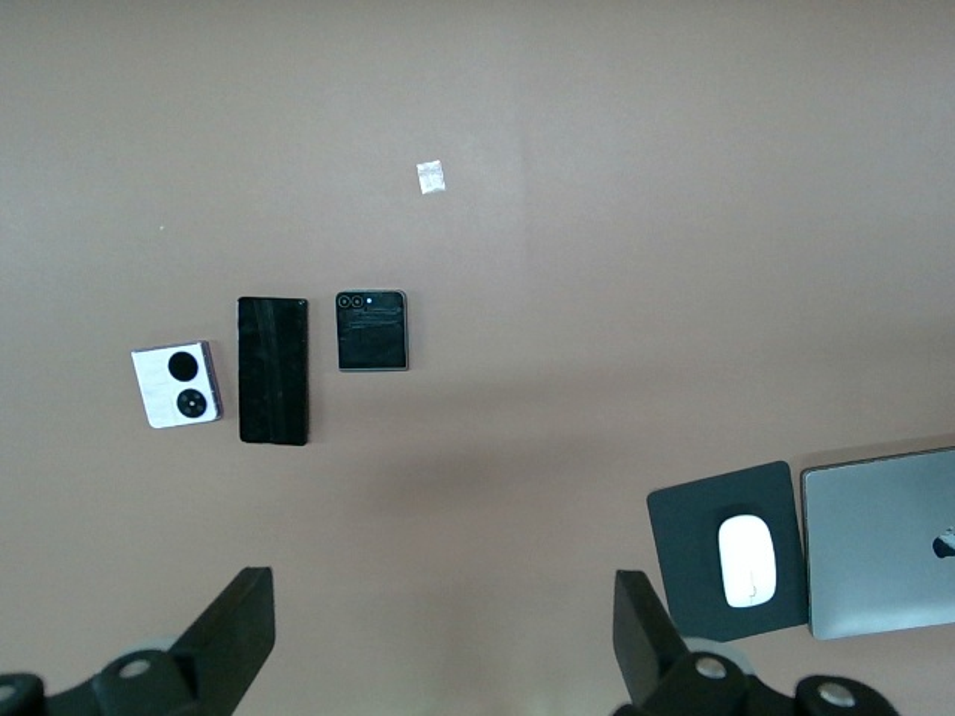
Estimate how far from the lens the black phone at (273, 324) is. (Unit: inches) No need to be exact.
24in or so.
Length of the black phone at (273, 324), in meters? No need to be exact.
0.15m end to end.
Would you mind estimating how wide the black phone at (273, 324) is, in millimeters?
Best guess: 71mm.
